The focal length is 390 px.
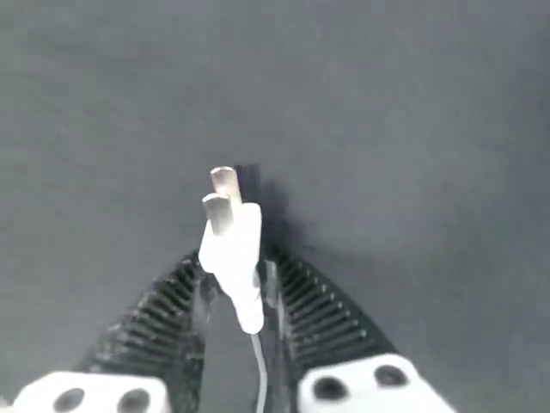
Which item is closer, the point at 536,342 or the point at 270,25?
the point at 270,25

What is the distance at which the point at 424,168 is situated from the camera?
106mm

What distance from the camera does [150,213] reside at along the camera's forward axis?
0.116 metres

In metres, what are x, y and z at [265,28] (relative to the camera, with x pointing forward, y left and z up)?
(0.092, 0.001, 0.040)

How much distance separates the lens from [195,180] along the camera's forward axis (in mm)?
110

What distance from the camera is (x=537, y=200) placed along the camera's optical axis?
109 mm

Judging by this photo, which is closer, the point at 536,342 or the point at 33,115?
the point at 33,115

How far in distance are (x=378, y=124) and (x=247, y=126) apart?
3.4cm

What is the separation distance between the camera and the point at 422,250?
0.388ft

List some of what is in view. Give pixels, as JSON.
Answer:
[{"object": "white two-prong plug", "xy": [229, 244]}]

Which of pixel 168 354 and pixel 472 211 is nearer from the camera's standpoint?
pixel 168 354

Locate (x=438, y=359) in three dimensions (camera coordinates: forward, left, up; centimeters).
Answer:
(13.8, -6.0, -5.6)

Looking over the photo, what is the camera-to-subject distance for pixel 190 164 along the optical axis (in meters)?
0.108

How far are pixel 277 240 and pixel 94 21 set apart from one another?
0.074 meters

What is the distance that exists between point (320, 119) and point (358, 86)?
0.040ft

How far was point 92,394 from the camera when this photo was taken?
0.072 meters

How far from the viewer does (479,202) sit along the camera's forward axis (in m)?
0.110

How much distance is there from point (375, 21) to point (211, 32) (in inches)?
1.49
